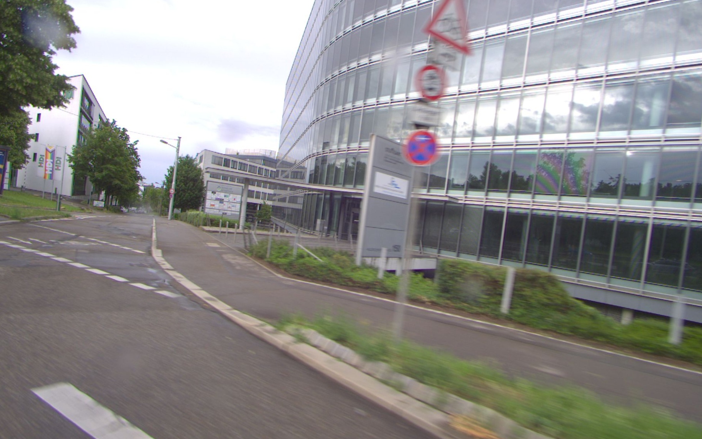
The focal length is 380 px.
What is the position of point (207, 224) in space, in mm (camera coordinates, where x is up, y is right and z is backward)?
(-347, -10402, -27601)

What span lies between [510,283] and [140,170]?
80462 millimetres

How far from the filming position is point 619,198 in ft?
66.4

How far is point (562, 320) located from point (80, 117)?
2884 inches

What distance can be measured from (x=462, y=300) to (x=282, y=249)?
6.13 m

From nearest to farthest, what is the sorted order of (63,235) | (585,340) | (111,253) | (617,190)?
(585,340), (111,253), (63,235), (617,190)

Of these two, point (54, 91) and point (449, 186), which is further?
point (449, 186)

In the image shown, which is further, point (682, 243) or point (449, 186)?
point (449, 186)

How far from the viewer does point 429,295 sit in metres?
8.31

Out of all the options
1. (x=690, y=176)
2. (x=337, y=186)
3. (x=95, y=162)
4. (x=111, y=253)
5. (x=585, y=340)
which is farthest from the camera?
(x=95, y=162)

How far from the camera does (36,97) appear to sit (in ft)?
42.5

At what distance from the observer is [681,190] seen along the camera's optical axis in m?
18.7

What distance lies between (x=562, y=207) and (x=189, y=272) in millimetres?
20635

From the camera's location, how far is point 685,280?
18.3m

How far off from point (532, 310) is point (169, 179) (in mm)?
64311

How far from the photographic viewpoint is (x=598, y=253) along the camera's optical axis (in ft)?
83.4

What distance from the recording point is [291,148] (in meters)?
60.1

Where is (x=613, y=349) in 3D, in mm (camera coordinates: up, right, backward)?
(-2082, 4350, -6321)

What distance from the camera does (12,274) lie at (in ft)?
21.3

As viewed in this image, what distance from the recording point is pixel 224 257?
495 inches

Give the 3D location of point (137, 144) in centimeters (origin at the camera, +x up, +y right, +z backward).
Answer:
(1371, -4093, -7304)

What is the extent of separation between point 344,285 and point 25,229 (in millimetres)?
11900

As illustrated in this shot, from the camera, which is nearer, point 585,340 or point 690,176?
point 585,340
